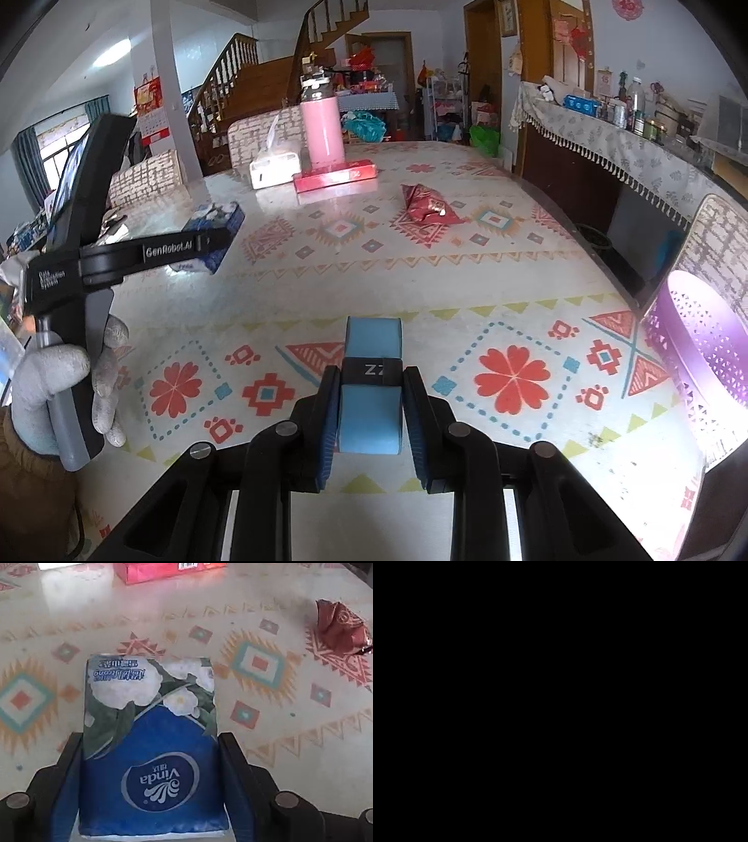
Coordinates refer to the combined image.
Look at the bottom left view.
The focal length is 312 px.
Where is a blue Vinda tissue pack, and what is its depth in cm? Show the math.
Location: (153, 753)
Edge pixels: (82, 747), (217, 750)
Apparent size = sqrt((217 - 82)^2 + (750 - 747)^2) = 135 px
Actual size: about 4.9 cm
Distance = focal length * actual size / apparent size = 312 * 4.9 / 135 = 11.3 cm
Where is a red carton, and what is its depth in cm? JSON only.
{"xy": [170, 566], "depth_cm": 33.8}
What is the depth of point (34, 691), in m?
0.216
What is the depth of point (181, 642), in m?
0.264
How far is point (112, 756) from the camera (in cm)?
10.5
